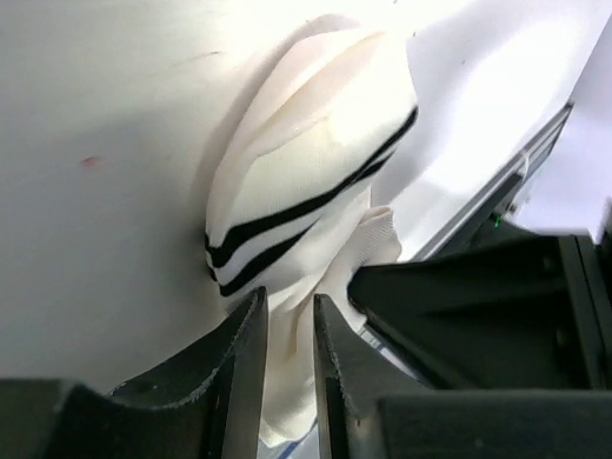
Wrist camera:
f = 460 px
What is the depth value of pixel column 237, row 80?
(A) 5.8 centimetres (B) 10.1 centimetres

(B)

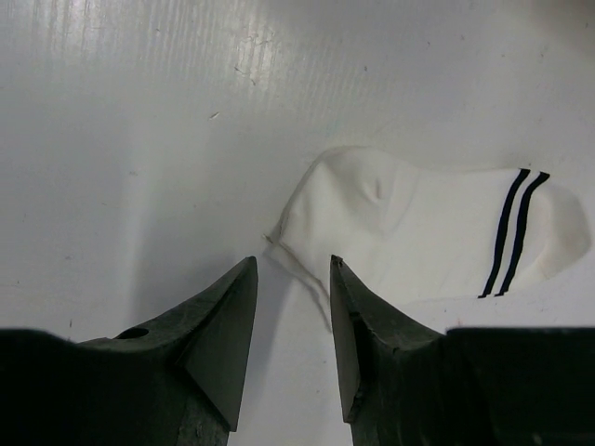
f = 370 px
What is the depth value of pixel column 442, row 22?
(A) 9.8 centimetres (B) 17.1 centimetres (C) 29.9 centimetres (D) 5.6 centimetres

(B)

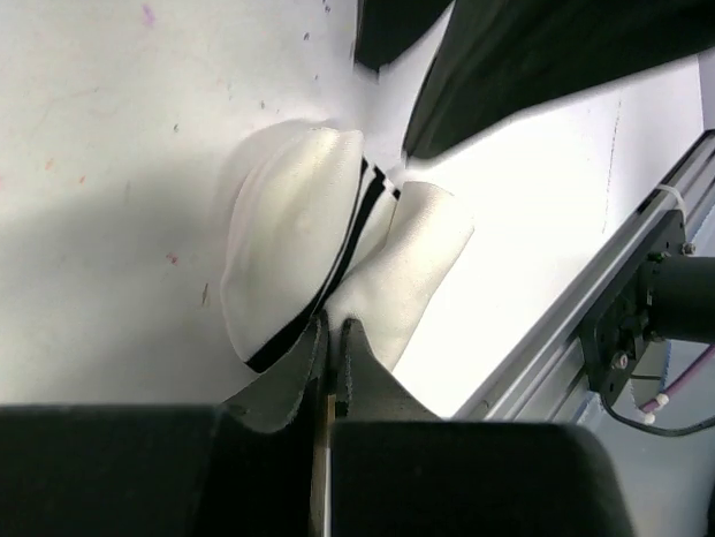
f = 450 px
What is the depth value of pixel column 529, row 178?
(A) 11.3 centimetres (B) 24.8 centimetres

(B)

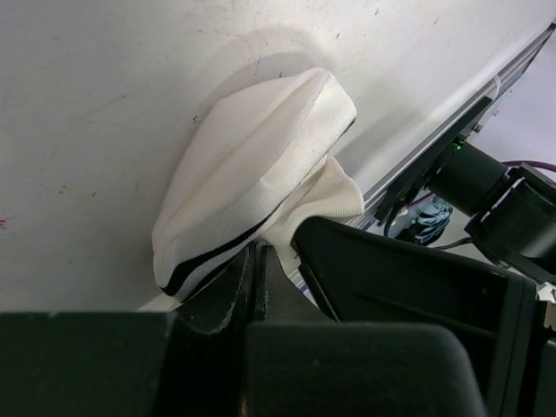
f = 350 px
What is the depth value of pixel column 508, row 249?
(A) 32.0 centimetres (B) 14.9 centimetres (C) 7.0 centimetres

(A)

